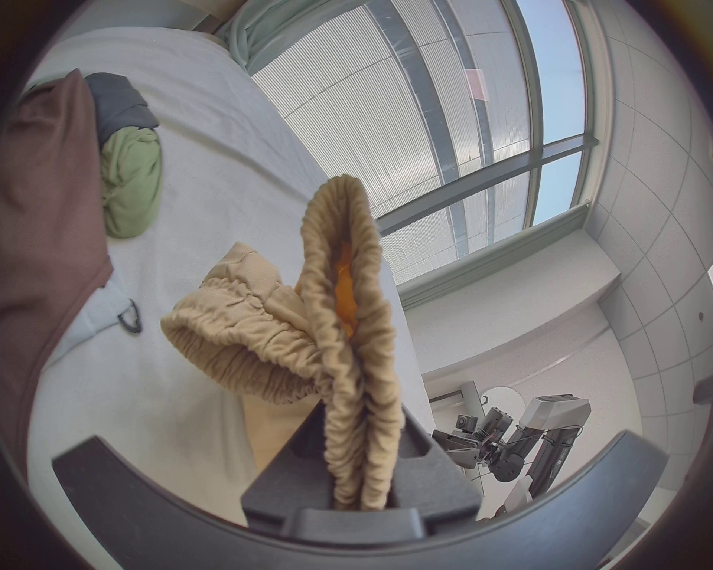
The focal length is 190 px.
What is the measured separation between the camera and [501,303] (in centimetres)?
176.5

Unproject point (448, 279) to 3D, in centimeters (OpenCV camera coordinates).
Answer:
(97.5, -5.8, 191.0)

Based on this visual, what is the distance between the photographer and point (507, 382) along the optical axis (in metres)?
1.880

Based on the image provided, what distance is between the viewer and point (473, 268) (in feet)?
6.027

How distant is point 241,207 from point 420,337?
2.113 m

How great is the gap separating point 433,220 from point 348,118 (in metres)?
0.996

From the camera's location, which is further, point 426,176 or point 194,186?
point 426,176

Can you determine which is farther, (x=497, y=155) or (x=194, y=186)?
(x=497, y=155)

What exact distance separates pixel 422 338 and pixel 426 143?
6.045ft

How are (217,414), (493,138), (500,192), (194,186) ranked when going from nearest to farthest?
(217,414) < (194,186) < (493,138) < (500,192)

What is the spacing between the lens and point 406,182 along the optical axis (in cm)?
125.9

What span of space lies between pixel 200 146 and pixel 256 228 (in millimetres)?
189

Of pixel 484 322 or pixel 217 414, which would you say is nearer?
pixel 217 414

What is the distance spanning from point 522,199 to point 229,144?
7.440 ft

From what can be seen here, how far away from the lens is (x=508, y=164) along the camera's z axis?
1.118 metres

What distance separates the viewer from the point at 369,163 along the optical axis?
1.116 meters

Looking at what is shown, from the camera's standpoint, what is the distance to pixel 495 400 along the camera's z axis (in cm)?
185.1

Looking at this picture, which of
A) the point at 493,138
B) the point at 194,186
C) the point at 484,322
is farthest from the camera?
the point at 484,322

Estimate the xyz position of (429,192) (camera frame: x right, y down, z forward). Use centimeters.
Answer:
(57.4, -72.0, 135.2)

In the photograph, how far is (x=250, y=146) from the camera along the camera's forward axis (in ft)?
1.227

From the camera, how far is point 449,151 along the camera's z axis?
1.091 m

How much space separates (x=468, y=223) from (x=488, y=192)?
0.328 meters

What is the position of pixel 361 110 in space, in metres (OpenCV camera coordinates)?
(0.031, -0.969, 0.838)
